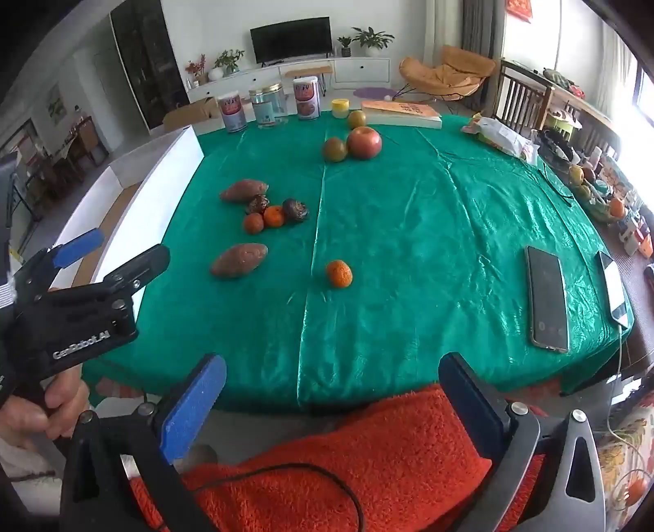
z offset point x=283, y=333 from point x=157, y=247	0.140 meters
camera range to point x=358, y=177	0.412 meters
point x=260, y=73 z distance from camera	2.011 meters
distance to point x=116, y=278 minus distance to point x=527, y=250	-0.199 meters
